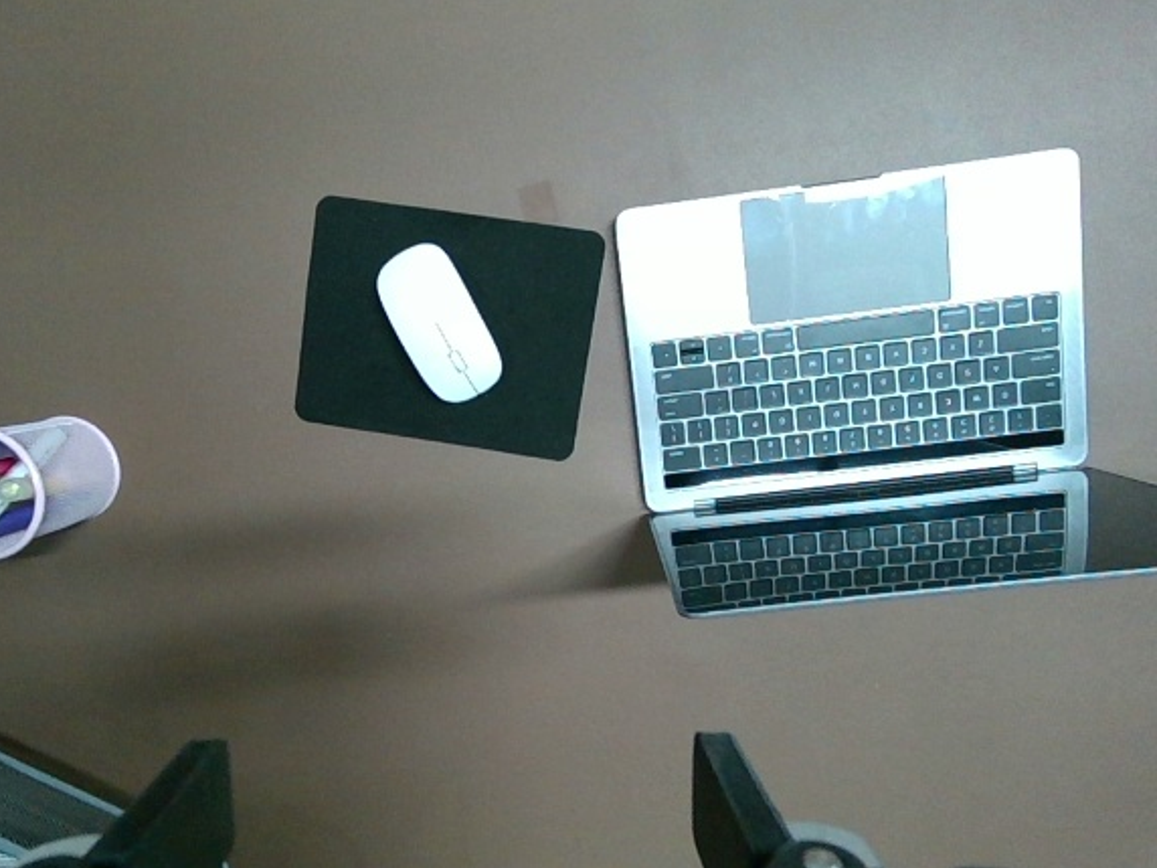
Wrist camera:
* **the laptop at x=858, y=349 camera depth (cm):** 53.2
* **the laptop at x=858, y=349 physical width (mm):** 300
